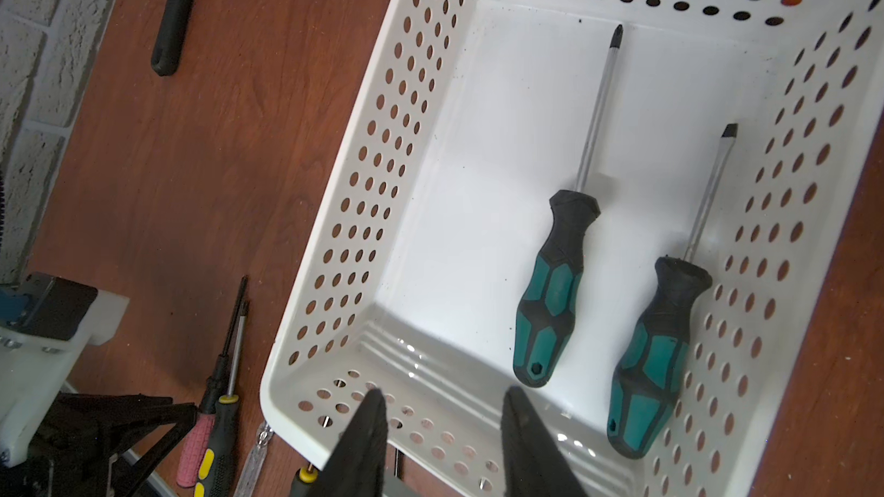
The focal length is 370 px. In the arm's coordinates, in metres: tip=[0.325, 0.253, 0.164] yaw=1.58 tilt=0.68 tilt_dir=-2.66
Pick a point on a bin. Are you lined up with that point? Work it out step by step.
Bin: at (361, 198)
Spot straight below the gripper: (515, 323)
Gap right in the image ≈ -0.087 m
Gap up in the image ≈ 0.069 m
Image right, in the arm's axes = (cos(yaw), sin(yaw)) = (cos(1.58), sin(1.58)) = (-0.009, 1.000)
Image up, in the arm's axes = (-sin(yaw), cos(yaw)) = (-1.000, -0.009)
Move = gap right × image right + gap up × image up = -0.087 × (-0.009, 1.000) + 0.069 × (-1.000, -0.009) = (-0.068, -0.088) m
Goal = tip + move = (0.325, 0.253) + (-0.068, -0.088) = (0.257, 0.165) m
Distance to move = √((-0.068)² + (-0.088)²) = 0.111 m
Lined up (within 0.02 m)? 0.111 ≥ 0.02, so no
